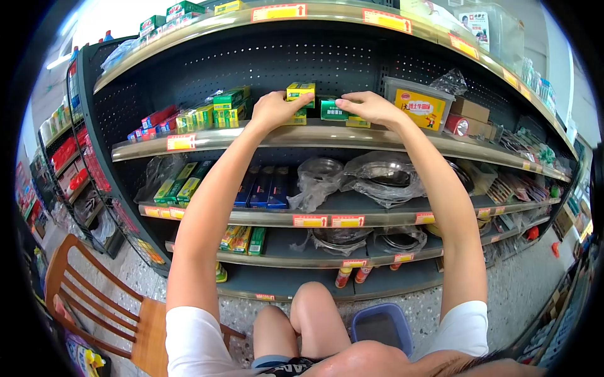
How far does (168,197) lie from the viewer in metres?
0.536

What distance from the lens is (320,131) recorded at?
43.3cm

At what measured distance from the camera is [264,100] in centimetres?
32.2

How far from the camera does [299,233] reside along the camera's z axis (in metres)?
0.751

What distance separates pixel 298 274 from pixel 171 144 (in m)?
0.776

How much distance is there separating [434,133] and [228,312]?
1243 millimetres

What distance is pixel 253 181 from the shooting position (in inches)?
23.54

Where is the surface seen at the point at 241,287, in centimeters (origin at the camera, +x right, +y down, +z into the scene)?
(-37.4, 52.0, 90.2)

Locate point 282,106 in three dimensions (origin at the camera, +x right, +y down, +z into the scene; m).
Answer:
(-0.049, -0.147, 0.308)

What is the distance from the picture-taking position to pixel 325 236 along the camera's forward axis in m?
0.728

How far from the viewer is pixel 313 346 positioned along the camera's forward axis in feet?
1.603

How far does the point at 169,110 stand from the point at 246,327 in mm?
1056

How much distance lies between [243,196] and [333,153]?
0.337 meters

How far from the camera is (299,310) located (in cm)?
56.8

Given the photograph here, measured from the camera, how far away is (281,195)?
55.3 centimetres

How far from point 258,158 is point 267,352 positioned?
0.743m

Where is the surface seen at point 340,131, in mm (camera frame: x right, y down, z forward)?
(68, -139, 431)
